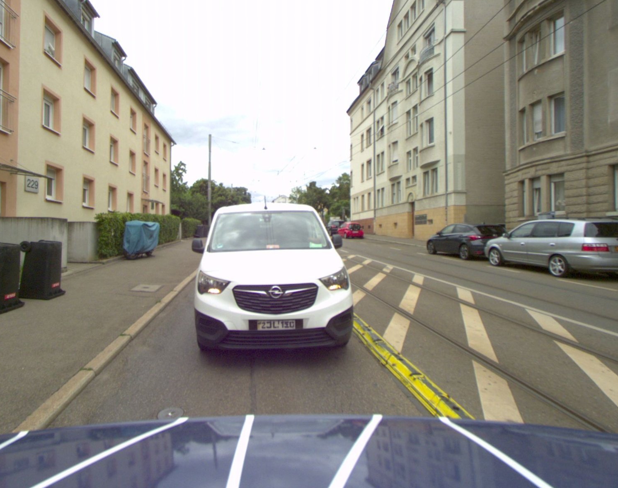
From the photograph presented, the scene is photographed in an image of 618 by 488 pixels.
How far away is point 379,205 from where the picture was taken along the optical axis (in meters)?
37.4

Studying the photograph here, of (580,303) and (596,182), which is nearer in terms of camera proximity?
(580,303)

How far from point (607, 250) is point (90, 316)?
1163 cm

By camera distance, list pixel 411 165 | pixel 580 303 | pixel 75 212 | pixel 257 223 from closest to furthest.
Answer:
pixel 257 223, pixel 580 303, pixel 75 212, pixel 411 165

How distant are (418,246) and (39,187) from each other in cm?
2004

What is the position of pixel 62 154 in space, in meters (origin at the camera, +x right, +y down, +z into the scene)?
(-9.49, -3.43, 13.05)

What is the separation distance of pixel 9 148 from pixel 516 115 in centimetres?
2078

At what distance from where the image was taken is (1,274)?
4964 millimetres

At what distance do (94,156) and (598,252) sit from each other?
1820cm

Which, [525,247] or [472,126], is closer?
[525,247]

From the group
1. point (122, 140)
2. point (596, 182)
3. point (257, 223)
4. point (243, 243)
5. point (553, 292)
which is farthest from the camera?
point (122, 140)

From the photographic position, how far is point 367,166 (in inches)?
1602

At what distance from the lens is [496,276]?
11937 mm

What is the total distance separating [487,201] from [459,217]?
1.96 m

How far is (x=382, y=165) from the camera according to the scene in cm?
3619

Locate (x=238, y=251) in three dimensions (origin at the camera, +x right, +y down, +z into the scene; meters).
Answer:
(-1.19, 0.11, 6.05)

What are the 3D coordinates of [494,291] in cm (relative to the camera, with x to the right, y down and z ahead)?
(416, 107, 958)

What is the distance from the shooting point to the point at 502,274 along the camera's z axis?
12.6 meters

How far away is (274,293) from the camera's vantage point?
375 cm

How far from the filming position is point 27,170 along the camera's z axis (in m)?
10.9

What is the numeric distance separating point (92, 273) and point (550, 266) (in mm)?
12742

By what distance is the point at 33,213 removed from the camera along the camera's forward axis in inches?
445
